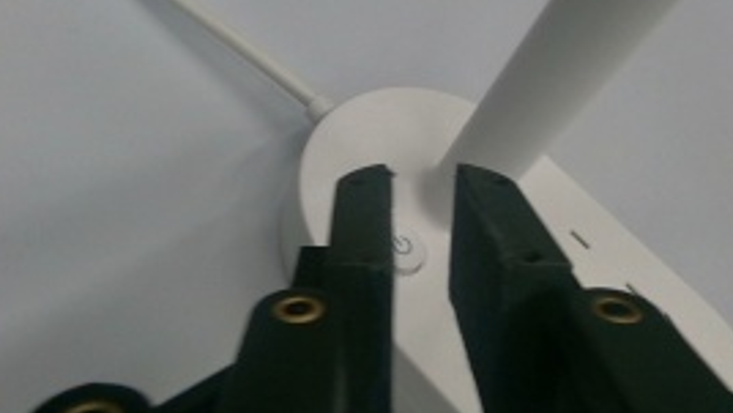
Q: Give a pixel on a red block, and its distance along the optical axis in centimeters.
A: Not in this picture.
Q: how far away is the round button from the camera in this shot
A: 17.2 centimeters.
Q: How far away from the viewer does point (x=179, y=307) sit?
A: 17.6 centimeters.
